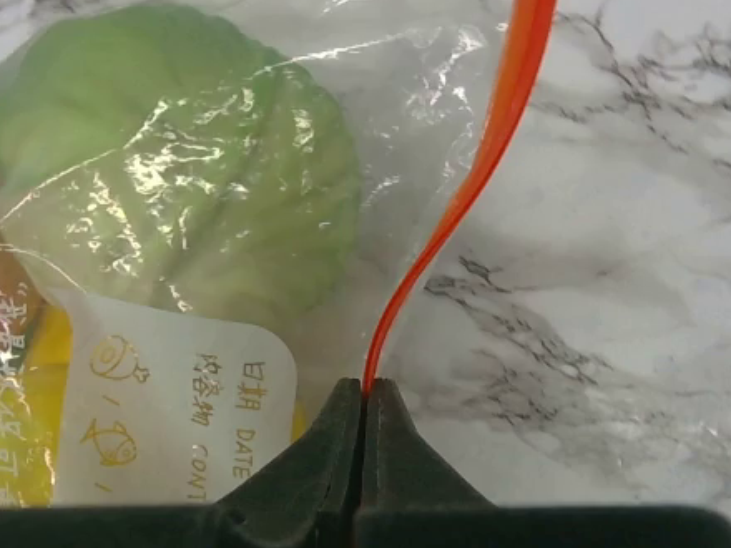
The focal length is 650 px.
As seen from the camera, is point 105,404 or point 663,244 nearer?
point 105,404

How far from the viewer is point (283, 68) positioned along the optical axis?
185 millimetres

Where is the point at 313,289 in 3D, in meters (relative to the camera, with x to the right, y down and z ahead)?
(-0.015, 0.005, 0.190)

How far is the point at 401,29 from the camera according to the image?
0.28 metres

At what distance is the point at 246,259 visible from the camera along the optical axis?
0.18m

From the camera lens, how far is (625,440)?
0.23 m

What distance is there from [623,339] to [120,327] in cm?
17.8

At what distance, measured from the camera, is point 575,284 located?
24.9 cm

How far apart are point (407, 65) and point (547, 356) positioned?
13.3 centimetres

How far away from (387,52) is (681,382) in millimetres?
177

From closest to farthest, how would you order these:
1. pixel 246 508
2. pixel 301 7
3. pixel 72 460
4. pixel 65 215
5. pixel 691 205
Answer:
pixel 246 508 → pixel 72 460 → pixel 65 215 → pixel 691 205 → pixel 301 7

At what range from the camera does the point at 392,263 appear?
10.44 inches

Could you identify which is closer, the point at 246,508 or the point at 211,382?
the point at 246,508

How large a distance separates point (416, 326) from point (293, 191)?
0.10m

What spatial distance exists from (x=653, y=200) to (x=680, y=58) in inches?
2.28

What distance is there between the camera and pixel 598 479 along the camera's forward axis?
0.770 ft

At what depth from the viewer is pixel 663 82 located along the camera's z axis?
0.833 ft

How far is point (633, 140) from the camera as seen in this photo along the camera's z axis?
253mm

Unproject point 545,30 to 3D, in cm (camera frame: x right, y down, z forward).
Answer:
(7.4, -10.0, 27.0)

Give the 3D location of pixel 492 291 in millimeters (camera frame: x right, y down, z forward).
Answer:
(50, 7, 257)

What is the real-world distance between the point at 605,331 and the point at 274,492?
0.625ft

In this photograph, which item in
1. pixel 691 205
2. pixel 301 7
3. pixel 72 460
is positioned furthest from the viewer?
pixel 301 7

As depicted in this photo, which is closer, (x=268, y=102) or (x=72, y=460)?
(x=72, y=460)
